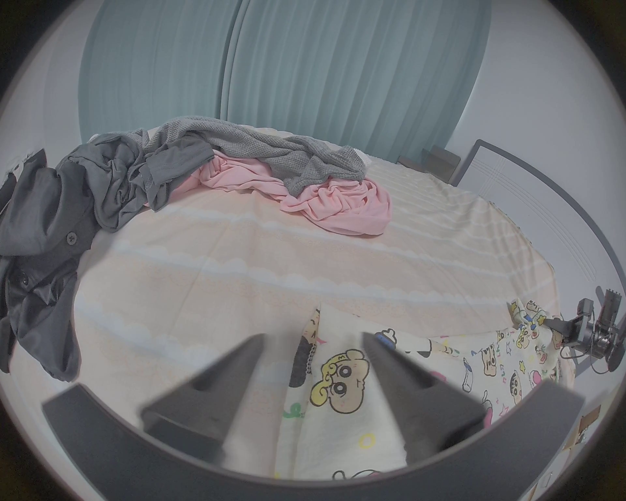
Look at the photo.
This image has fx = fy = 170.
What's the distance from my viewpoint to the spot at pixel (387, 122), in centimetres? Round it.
The depth is 97 centimetres.
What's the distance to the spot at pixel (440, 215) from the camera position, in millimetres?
About 422 millimetres from the camera.
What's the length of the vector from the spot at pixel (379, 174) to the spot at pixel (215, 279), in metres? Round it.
I get 0.60 metres.
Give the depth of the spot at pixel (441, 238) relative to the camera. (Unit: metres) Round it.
I'd estimate 0.31 metres.
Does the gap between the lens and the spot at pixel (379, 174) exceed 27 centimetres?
Yes.
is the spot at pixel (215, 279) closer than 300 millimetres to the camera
Yes.
